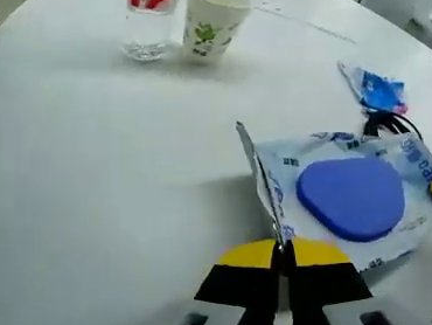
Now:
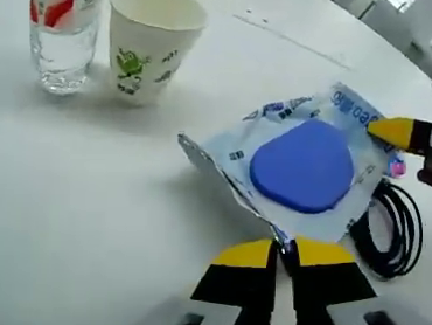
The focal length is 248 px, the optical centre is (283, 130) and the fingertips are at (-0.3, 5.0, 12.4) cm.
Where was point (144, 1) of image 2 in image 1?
out of view
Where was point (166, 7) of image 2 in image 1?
out of view
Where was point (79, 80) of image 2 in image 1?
[161, 49]
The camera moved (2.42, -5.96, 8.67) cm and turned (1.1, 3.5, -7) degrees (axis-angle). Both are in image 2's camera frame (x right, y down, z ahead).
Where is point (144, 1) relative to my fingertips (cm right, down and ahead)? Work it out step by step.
In image 1: out of view, so can't triangulate
Depth ~ 14.8 cm
Right of the camera ~ -10.6 cm
Down from the camera ~ -9.7 cm
From the fingertips = (right, down, depth) - fingertips = (-10.6, -9.7, 14.8) - (-0.3, 5.0, 12.4) = (-10.3, -14.7, 2.4) cm
Would the fingertips close on that exact spot? no
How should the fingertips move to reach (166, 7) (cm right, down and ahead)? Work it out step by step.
In image 1: out of view, so can't triangulate
Depth ~ 16.0 cm
Right of the camera ~ -9.1 cm
Down from the camera ~ -9.5 cm
From the fingertips = (right, down, depth) - fingertips = (-9.1, -9.5, 16.0) - (-0.3, 5.0, 12.4) = (-8.8, -14.5, 3.6) cm
Would the fingertips close on that exact spot? no
